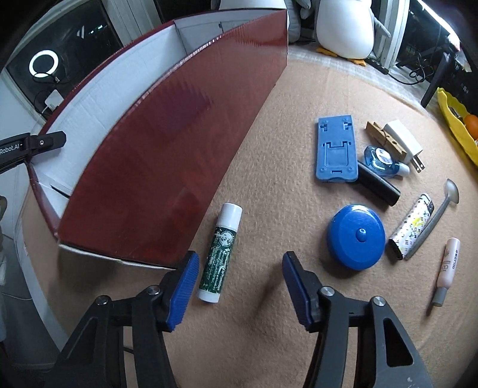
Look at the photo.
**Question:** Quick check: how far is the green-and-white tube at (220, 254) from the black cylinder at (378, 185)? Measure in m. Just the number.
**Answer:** 0.139

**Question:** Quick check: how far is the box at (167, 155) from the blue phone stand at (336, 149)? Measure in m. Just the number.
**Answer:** 0.134

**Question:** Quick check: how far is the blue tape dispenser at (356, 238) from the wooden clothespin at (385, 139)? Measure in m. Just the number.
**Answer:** 0.113

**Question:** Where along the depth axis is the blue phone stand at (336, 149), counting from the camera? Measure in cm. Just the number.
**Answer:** 13.9

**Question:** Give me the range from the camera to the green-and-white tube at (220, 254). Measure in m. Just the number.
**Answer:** 0.119

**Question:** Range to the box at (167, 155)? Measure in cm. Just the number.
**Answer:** 7.9

